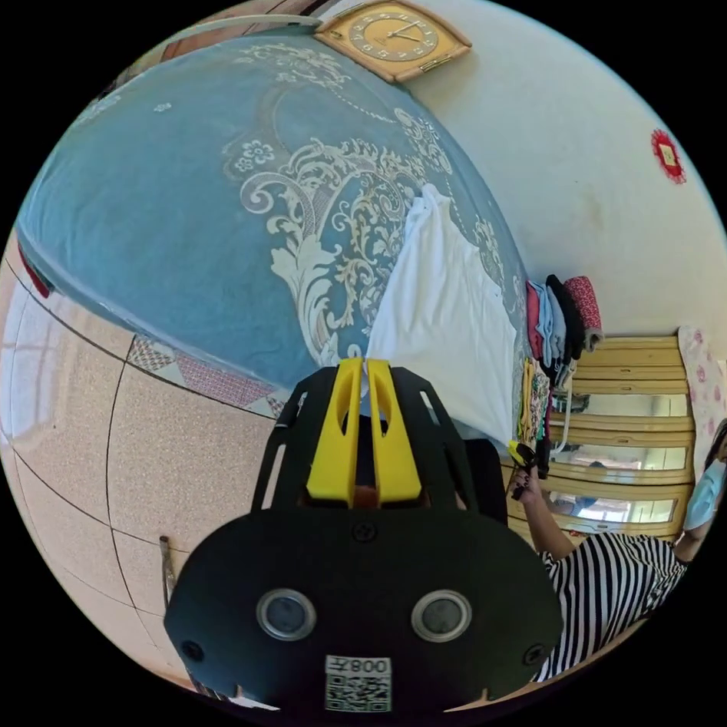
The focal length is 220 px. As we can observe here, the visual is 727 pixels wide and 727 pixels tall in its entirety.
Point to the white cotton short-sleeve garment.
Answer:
[446,316]

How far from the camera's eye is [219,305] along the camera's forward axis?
158mm

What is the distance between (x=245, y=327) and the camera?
17.5 cm

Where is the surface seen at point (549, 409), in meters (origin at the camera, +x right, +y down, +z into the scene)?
(1.136, 0.273, 1.002)

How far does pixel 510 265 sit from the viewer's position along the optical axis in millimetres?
790

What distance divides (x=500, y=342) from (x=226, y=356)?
0.661m

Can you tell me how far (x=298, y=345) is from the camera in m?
0.206

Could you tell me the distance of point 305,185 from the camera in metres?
0.201

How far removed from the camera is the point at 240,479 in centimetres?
65.2

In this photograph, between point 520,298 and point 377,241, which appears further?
point 520,298

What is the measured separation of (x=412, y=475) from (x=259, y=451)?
807 millimetres

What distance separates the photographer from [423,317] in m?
0.316

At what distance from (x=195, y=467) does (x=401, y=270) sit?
2.788 ft

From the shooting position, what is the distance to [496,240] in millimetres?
665

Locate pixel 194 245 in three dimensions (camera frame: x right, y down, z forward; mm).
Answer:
(-146, -103, 136)

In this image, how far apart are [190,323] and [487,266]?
0.729 meters

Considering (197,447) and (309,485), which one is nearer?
(309,485)

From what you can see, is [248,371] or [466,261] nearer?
[248,371]
